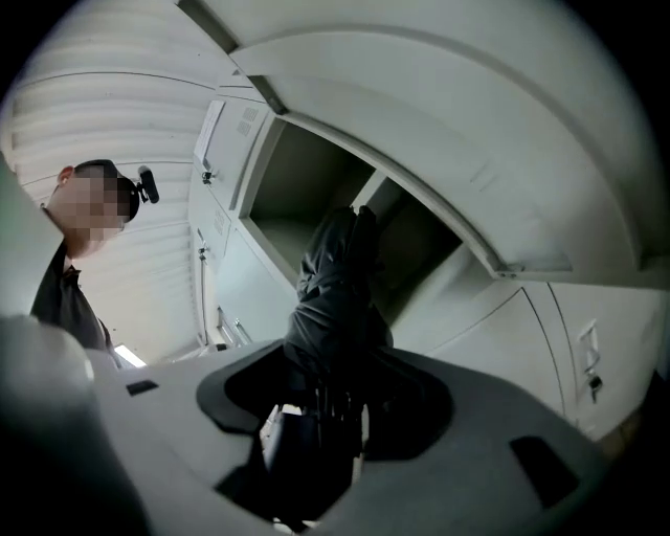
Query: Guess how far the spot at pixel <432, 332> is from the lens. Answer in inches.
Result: 7.9 inches
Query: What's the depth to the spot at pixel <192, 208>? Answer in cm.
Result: 53.2 centimeters
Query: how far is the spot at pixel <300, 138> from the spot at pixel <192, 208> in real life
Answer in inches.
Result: 23.3 inches
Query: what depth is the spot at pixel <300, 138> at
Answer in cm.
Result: 29.1 centimeters
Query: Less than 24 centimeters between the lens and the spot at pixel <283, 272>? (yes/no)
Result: No
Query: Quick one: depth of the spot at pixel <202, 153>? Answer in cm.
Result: 36.4 centimeters
